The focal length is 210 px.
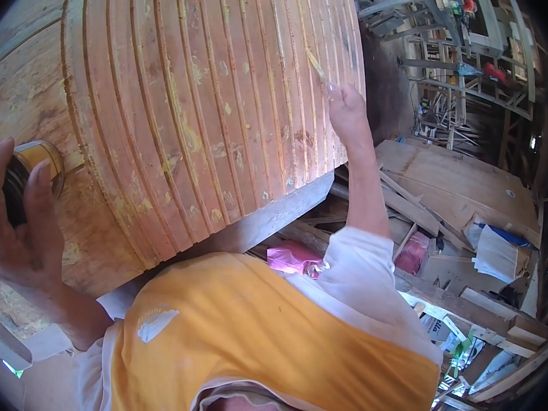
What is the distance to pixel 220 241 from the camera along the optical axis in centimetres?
45.8

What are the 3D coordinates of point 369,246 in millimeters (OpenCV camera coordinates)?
(165, 70, 332)

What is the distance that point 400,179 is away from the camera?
1.51m

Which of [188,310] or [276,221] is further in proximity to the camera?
[276,221]

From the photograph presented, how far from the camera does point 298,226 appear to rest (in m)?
1.24

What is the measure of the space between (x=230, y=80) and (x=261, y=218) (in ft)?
1.11

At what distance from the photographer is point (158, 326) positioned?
0.598 feet

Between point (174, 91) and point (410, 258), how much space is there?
1318mm

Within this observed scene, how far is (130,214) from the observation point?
0.23 meters

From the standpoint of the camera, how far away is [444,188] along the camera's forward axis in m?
1.26

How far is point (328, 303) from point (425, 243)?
4.139 ft

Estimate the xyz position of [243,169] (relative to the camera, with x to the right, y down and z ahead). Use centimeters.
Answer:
(-4.8, -5.7, 32.9)

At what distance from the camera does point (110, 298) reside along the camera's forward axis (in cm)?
31.6

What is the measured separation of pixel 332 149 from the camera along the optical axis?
460 millimetres

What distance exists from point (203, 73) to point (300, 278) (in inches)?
12.33

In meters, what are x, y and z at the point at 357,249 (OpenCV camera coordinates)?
(0.138, 0.073, 0.324)

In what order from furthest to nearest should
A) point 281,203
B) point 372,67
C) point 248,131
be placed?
point 372,67
point 281,203
point 248,131

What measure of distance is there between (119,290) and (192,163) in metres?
0.33

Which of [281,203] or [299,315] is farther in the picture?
[281,203]

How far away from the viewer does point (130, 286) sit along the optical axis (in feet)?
1.12

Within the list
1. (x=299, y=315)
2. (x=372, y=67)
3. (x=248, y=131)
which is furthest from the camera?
(x=372, y=67)

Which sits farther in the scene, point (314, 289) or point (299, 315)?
point (314, 289)

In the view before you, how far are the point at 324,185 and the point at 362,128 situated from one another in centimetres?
34.5
